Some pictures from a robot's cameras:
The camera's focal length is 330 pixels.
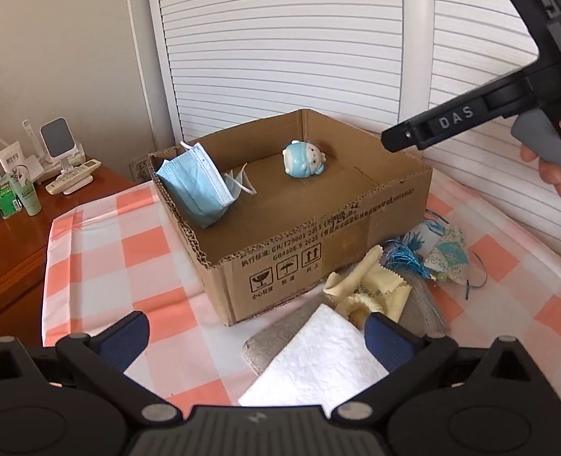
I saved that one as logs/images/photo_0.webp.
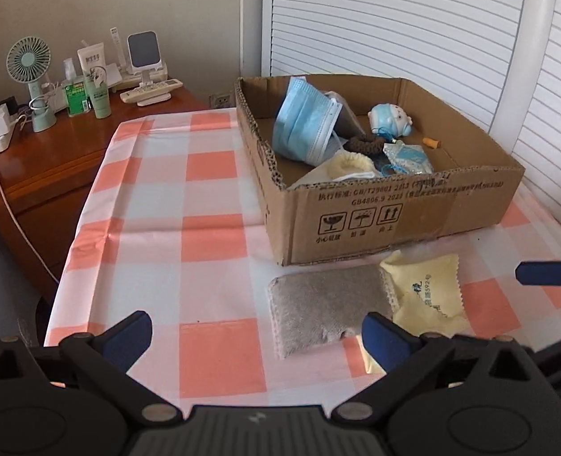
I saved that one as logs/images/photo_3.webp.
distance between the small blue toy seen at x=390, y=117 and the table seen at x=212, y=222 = 24.2 centimeters.
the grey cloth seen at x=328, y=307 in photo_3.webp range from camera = 21.8 centimeters.
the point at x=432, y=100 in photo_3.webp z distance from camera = 38.5 centimeters.
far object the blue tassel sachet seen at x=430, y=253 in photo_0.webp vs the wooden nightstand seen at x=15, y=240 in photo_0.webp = The wooden nightstand.
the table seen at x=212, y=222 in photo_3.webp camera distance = 29.5 centimeters.
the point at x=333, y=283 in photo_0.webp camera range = 29.3 centimeters.
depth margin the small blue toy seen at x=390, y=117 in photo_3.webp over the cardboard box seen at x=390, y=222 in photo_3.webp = 11.4 centimeters.
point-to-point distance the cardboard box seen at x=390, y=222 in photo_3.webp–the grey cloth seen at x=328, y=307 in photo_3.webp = 8.7 centimeters.
